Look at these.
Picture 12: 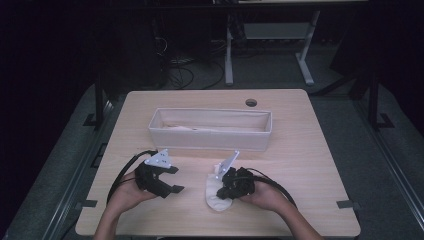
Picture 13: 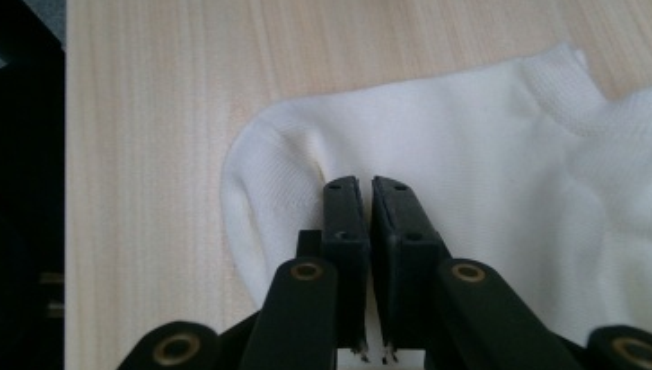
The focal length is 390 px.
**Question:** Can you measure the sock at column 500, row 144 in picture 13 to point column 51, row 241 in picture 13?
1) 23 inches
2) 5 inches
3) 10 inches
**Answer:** 3

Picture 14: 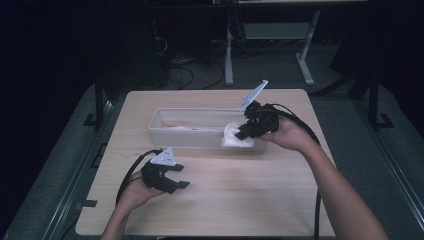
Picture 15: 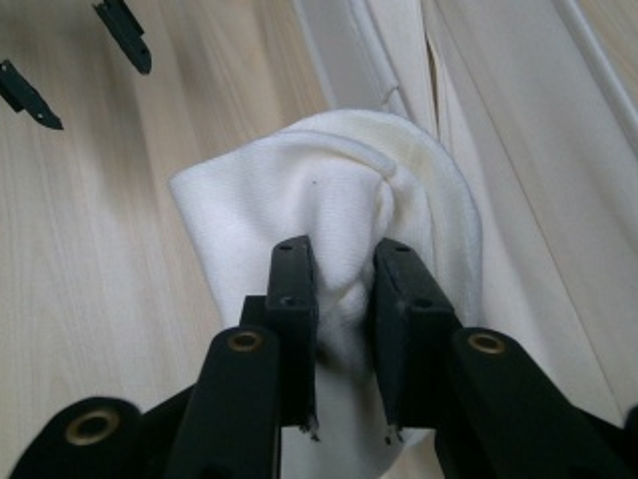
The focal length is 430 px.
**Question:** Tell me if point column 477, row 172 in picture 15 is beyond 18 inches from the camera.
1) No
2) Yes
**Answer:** 1

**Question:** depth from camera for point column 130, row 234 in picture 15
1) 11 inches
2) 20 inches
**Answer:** 1

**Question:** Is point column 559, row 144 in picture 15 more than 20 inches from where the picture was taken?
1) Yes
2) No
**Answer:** 2

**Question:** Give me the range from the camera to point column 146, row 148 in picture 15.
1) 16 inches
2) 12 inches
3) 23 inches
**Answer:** 2

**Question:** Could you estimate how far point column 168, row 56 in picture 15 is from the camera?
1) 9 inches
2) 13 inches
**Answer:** 2

